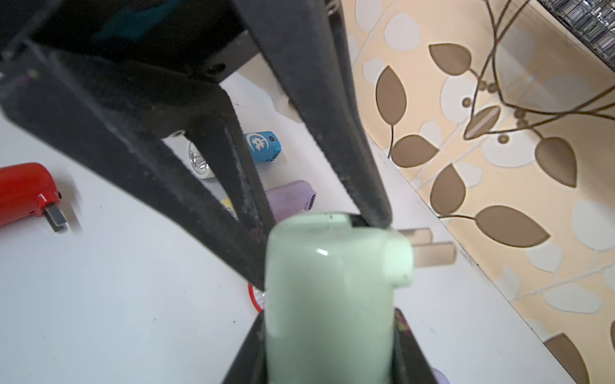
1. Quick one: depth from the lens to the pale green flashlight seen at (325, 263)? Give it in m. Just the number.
0.068
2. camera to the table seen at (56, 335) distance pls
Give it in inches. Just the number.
8.1
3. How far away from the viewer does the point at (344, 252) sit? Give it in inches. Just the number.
2.7
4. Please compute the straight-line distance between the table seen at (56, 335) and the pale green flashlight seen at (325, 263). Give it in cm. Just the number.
23.1
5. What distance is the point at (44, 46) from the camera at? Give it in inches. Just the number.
2.6
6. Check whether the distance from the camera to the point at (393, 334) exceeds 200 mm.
no
